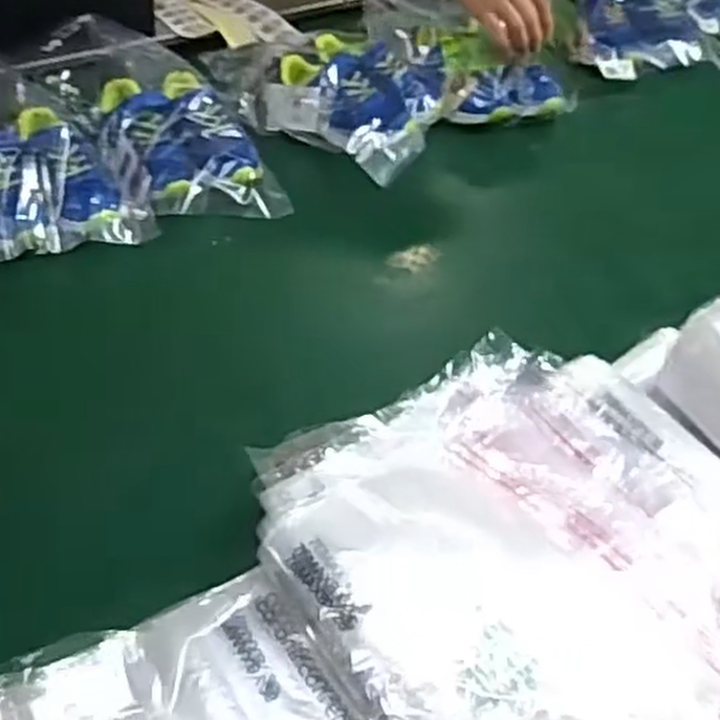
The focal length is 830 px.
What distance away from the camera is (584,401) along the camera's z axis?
2.155 feet

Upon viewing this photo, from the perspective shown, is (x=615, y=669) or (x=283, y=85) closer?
(x=615, y=669)

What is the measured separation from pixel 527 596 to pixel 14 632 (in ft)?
2.708

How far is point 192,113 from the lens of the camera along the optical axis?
920 mm

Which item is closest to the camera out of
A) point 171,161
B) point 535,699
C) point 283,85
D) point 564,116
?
point 535,699

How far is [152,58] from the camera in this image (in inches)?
40.65

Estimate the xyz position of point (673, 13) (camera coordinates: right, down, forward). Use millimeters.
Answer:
(428, -474, 1204)

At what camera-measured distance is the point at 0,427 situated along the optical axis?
1050mm

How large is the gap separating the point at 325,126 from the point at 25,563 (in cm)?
69.5

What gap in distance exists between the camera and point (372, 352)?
0.997 m

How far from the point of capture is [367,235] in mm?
964

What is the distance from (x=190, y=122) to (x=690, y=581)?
67.9 cm

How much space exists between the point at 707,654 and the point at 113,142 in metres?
0.757

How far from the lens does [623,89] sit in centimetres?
116.3

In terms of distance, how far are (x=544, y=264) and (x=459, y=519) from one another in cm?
46.9

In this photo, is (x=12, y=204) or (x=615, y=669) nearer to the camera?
(x=615, y=669)

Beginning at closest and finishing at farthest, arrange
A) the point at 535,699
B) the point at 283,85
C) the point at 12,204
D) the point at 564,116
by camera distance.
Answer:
the point at 535,699, the point at 12,204, the point at 283,85, the point at 564,116

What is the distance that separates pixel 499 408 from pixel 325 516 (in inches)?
7.15

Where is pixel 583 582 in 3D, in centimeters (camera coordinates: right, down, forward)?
(14.2, 14.4, 53.6)

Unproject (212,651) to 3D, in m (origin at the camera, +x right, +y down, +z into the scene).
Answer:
(-0.097, 0.191, 0.530)

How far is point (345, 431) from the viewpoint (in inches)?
26.60

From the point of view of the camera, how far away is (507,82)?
3.443ft
